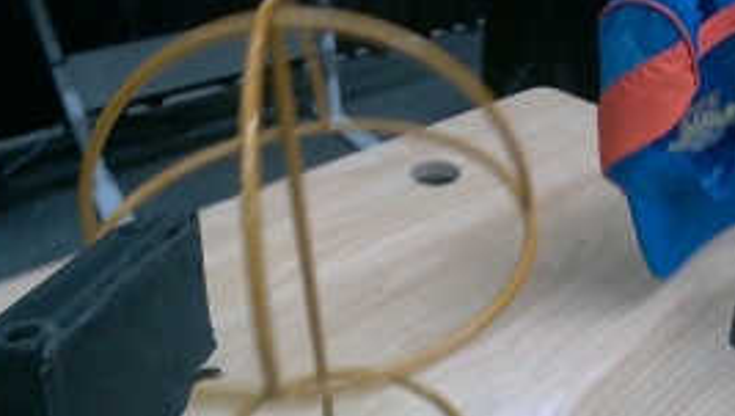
Is the cap seen at column 725, row 81 nearer to the camera than the point at column 406, row 235, or the other way round?
In this photo, of the point at column 406, row 235 and the cap seen at column 725, row 81, the one closer to the camera is the cap seen at column 725, row 81.
distance from camera to the point at column 557, row 166?
Looking through the camera, the point at column 557, row 166 is about 0.590 m away.
If you measured straight from the cap seen at column 725, row 81 to the point at column 406, row 235 with a ruler, what would you get?
A straight line from the cap seen at column 725, row 81 to the point at column 406, row 235 would be 0.268 m long.
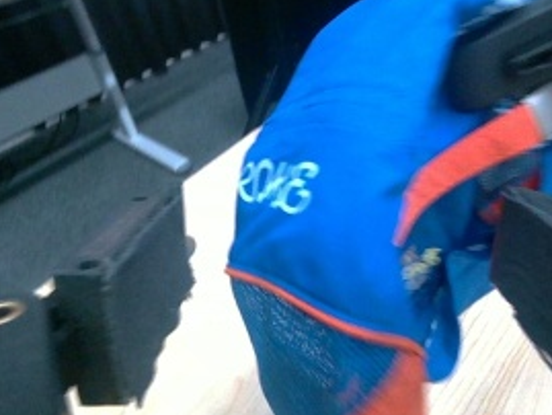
Is the point at column 11, row 58 nearer to the camera than the point at column 93, row 120, or the other way round?
In this photo, of the point at column 93, row 120 and the point at column 11, row 58, the one closer to the camera is the point at column 11, row 58.
distance from camera to the point at column 48, row 177?
Looking through the camera, the point at column 48, row 177 is about 1.826 m away.
If you measured straight from the point at column 48, row 177 to the point at column 58, row 27 with a ruler, what would you get?
A straight line from the point at column 48, row 177 to the point at column 58, row 27 would be 0.618 m long.
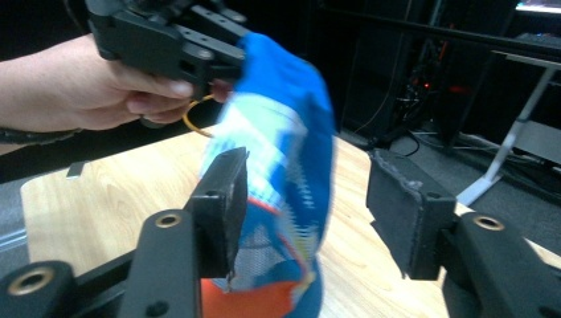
Is the point at column 429, row 190 nearer to the camera than the point at column 429, row 131, or the other way round?
In this photo, of the point at column 429, row 131 and the point at column 429, row 190, the one closer to the camera is the point at column 429, row 190.
distance from camera to the point at column 332, row 84?
Looking through the camera, the point at column 332, row 84 is about 1.660 m away.
If you measured straight from the point at column 429, row 131 to the point at column 392, row 93 with a ruler, what would you get?
A straight line from the point at column 429, row 131 to the point at column 392, row 93 would be 0.730 m long.
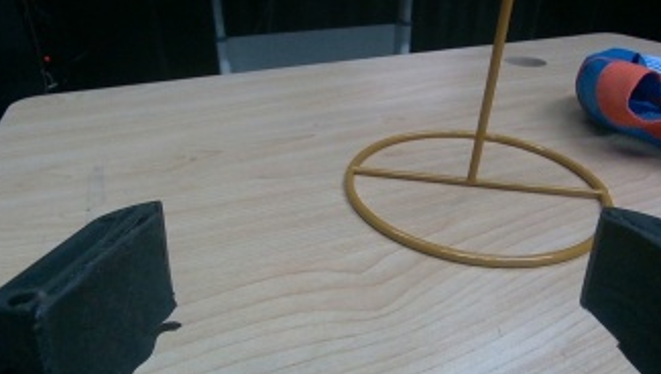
Is the stand seen at column 474, row 179 nearer to the camera than the point at column 19, row 116, or the other way round?
In this photo, of the point at column 19, row 116 and the stand seen at column 474, row 179, the one closer to the camera is the stand seen at column 474, row 179.
distance from camera to the point at column 287, row 64?
Looking through the camera, the point at column 287, row 64 is about 1.801 m away.
If you measured straight from the stand seen at column 474, row 179 to the point at column 17, row 269 with a ruler, what would you get?
A straight line from the stand seen at column 474, row 179 to the point at column 17, row 269 would be 0.256 m long.
